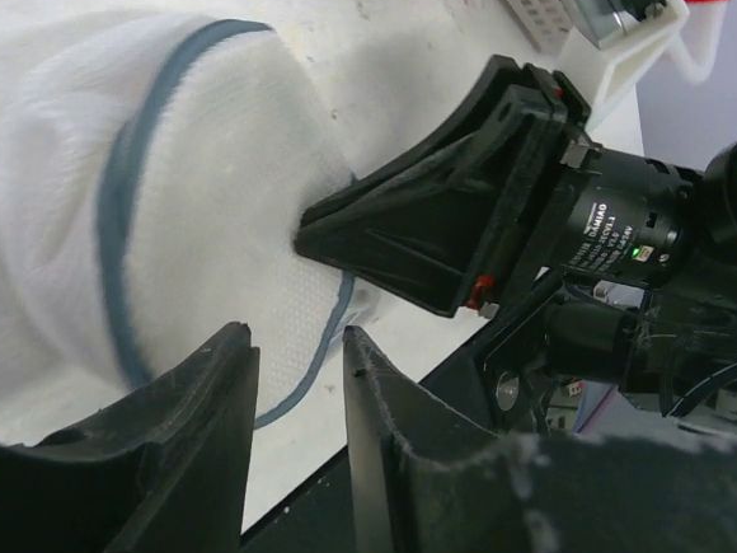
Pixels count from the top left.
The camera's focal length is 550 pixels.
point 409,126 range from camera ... 34.3 cm.
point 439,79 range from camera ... 36.0 cm.
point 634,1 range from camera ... 19.3 cm.
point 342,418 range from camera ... 31.8 cm.
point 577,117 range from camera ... 20.8 cm.
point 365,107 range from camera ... 31.5 cm.
